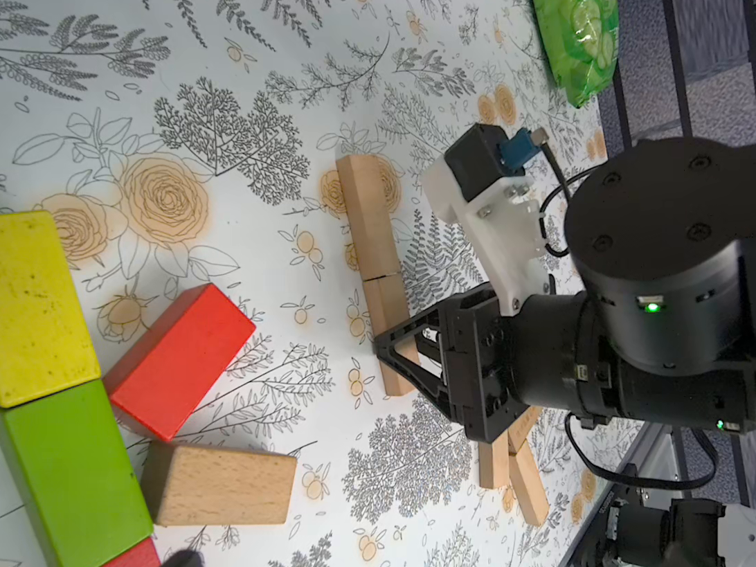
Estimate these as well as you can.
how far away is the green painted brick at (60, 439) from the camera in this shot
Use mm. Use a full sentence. The camera is separated from the green painted brick at (60, 439) by 162 millimetres.
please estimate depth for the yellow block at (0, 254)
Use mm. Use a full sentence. The yellow block at (0, 254) lies at roughly 154 millimetres from the camera.
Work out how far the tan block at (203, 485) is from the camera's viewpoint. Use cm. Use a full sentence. The tan block at (203, 485) is at a depth of 19.6 centimetres.
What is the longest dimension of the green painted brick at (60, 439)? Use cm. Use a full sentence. The physical length of the green painted brick at (60, 439) comes to roughly 5.9 centimetres.
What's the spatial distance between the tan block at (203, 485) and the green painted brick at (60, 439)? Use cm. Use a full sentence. Measured point to point, the tan block at (203, 485) and the green painted brick at (60, 439) are 5.5 centimetres apart.
